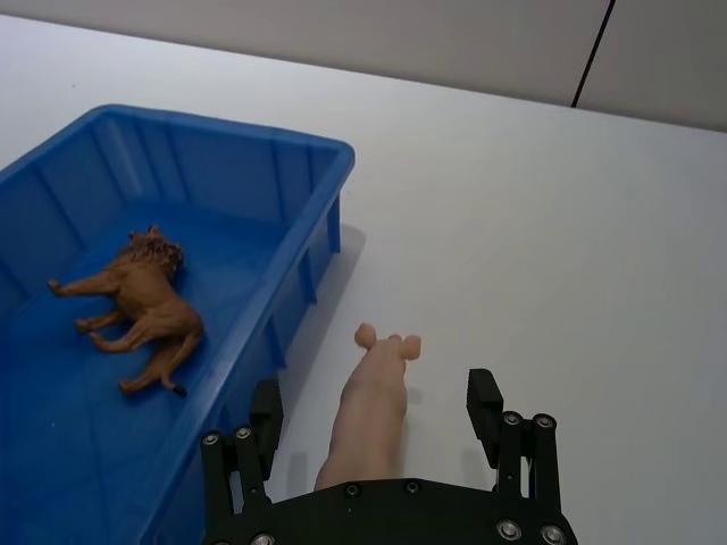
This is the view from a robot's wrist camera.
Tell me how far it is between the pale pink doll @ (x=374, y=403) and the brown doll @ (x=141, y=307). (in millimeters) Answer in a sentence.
Between the pale pink doll @ (x=374, y=403) and the brown doll @ (x=141, y=307), the distance is 142 mm.
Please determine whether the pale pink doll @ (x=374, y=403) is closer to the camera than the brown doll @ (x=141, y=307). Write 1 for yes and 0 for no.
1
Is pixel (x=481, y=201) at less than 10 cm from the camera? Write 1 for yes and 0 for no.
0
